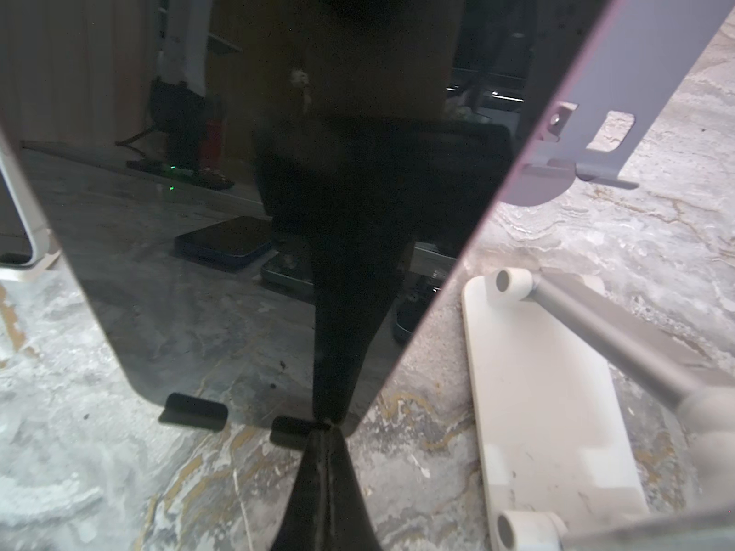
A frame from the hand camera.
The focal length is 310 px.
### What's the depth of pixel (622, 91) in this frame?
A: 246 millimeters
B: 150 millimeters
B

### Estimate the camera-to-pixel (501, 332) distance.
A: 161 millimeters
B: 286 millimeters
A

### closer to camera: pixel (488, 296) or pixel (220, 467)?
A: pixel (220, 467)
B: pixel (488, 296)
A

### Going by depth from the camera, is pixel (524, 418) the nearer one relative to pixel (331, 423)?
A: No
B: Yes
A

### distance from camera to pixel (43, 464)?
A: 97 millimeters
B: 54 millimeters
A

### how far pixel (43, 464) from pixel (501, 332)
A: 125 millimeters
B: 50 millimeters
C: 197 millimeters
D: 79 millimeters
C

